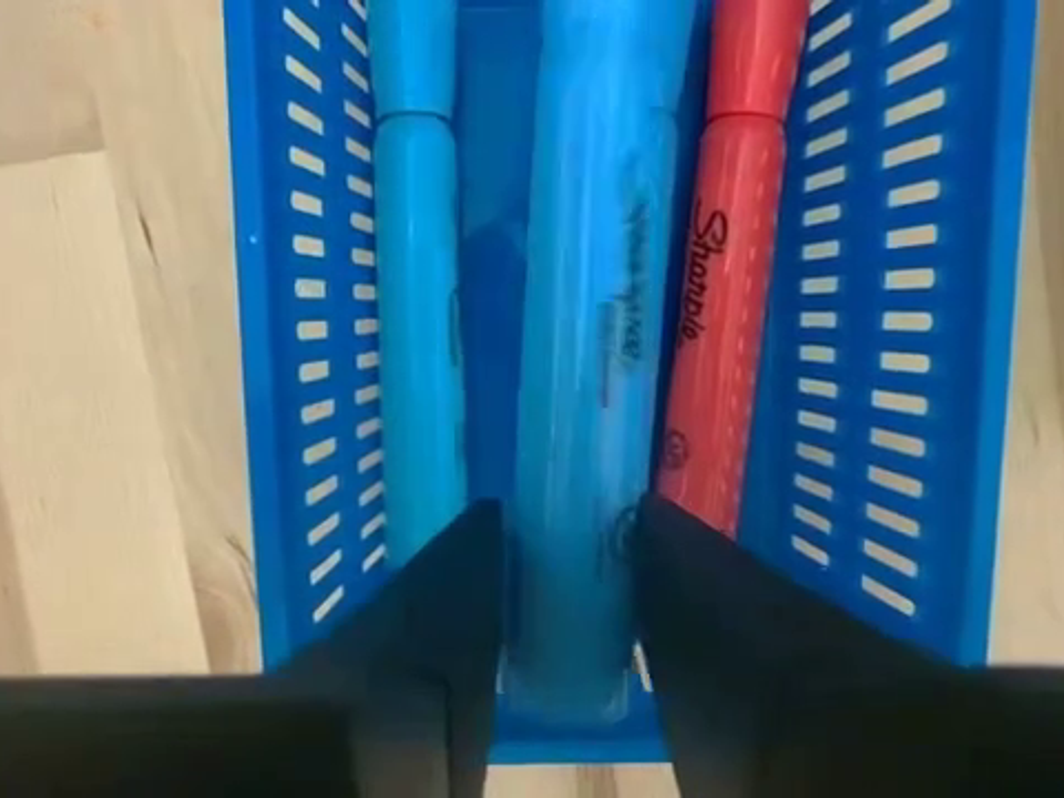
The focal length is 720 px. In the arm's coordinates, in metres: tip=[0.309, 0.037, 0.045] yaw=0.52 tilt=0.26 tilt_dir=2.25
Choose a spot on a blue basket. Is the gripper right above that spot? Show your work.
Blue basket: pixel (907, 333)
Where the gripper would land: (569, 526)
Gap right in the picture ~ 0.059 m
Gap up in the picture ~ 0.030 m
Picture right, in the arm's axes = (cos(yaw), sin(yaw)) = (cos(0.52), sin(0.52)) = (0.868, 0.497)
Picture up, in the arm's axes = (-sin(yaw), cos(yaw)) = (-0.497, 0.868)
Move = gap right * picture right + gap up * picture up = 0.059 * (0.868, 0.497) + 0.030 * (-0.497, 0.868) = (0.036, 0.055) m
Target = tip + move = (0.309, 0.037) + (0.036, 0.055) = (0.345, 0.092) m
Distance to move = sqrt(0.036**2 + 0.055**2) = 0.066 m
Lined up (within 0.02 m)? 0.066 >= 0.02, so no
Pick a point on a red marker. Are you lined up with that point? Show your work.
Red marker: pixel (719, 291)
Where the gripper would land: (569, 526)
Gap right in the picture ~ 0.032 m
Gap up in the picture ~ 0.037 m
Picture right, in the arm's axes = (cos(yaw), sin(yaw)) = (cos(0.52), sin(0.52)) = (0.868, 0.497)
Picture up, in the arm's axes = (-sin(yaw), cos(yaw)) = (-0.497, 0.868)
Move = gap right * picture right + gap up * picture up = 0.032 * (0.868, 0.497) + 0.037 * (-0.497, 0.868) = (0.009, 0.048) m
Target = tip + move = (0.309, 0.037) + (0.009, 0.048) = (0.318, 0.085) m
Distance to move = sqrt(0.009**2 + 0.048**2) = 0.049 m
Lined up (within 0.02 m)? 0.049 >= 0.02, so no
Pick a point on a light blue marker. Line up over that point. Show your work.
Light blue marker: pixel (595, 291)
Where the gripper would land: (569, 526)
Gap right in the picture ~ 0.002 m
Gap up in the picture ~ 0.034 m
Picture right, in the arm's axes = (cos(yaw), sin(yaw)) = (cos(0.52), sin(0.52)) = (0.868, 0.497)
Picture up, in the arm's axes = (-sin(yaw), cos(yaw)) = (-0.497, 0.868)
Move = gap right * picture right + gap up * picture up = 0.002 * (0.868, 0.497) + 0.034 * (-0.497, 0.868) = (-0.015, 0.031) m
Target = tip + move = (0.309, 0.037) + (-0.015, 0.031) = (0.294, 0.068) m
Distance to move = sqrt((-0.015)**2 + 0.031**2) = 0.034 m
Lined up already (within 0.02 m)? 0.034 >= 0.02, so no
